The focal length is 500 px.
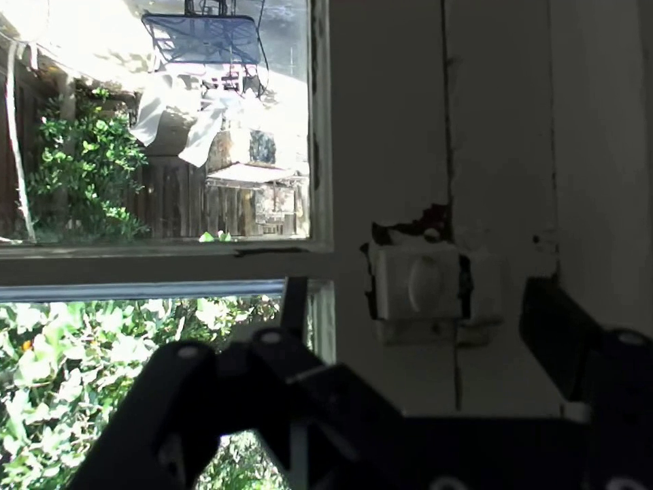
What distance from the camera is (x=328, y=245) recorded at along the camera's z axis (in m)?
0.20

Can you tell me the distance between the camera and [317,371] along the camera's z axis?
0.10 m

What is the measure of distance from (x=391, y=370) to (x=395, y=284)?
0.118ft

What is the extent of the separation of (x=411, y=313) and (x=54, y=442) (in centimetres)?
309.0

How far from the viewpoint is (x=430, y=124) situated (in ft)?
0.67

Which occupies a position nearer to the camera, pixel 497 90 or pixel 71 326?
pixel 497 90

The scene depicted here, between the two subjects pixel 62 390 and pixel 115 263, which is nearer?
pixel 115 263

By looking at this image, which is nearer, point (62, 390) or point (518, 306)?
point (518, 306)

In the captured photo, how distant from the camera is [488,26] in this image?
210 millimetres

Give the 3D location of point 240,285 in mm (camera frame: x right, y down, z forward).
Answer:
(-34, 16, 199)

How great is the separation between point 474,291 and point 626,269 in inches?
2.05

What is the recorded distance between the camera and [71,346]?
2681 millimetres

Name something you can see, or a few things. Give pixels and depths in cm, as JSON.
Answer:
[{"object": "white-painted latch", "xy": [415, 273], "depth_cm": 18.7}]

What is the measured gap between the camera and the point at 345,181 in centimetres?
19.9

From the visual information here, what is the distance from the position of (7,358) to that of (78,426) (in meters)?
0.52

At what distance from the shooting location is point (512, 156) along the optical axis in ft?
0.69

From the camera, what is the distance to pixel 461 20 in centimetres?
20.8

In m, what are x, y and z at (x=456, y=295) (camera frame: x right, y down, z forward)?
(0.049, 0.019, 0.190)
